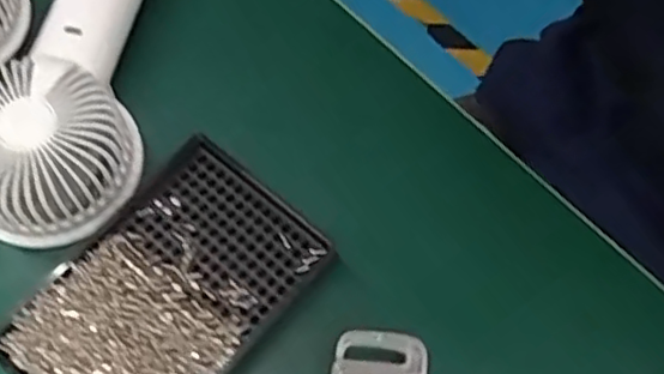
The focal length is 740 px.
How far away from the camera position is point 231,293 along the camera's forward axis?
0.34 metres

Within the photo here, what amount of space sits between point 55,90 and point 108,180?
0.05 meters

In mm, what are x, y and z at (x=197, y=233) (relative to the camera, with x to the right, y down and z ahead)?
(-63, 22, 347)

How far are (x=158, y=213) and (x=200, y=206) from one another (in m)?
0.02

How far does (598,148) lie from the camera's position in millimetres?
454

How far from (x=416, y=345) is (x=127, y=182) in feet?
0.52

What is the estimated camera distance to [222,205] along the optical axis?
35.3 centimetres

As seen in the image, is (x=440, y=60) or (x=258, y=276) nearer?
(x=258, y=276)

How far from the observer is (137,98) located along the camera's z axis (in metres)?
0.38

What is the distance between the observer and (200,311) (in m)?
0.33

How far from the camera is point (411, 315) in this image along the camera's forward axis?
0.37 metres

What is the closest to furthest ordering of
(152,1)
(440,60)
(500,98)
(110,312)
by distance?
(110,312) < (152,1) < (500,98) < (440,60)

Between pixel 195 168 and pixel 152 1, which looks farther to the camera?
pixel 152 1

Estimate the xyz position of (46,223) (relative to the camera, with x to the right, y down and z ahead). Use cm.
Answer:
(-13.5, 1.7, 34.5)

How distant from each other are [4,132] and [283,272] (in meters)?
0.14

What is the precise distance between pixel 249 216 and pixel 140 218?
5.1 centimetres

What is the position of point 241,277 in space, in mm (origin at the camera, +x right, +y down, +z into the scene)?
(-42, 42, 339)

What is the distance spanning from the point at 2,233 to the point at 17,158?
0.04 m

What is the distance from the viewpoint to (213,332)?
0.33 meters

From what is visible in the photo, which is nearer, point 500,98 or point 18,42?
point 18,42

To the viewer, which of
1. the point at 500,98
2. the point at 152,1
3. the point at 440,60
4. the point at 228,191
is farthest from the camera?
the point at 440,60

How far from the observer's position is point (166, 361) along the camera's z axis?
1.033 ft

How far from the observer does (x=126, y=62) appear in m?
0.38
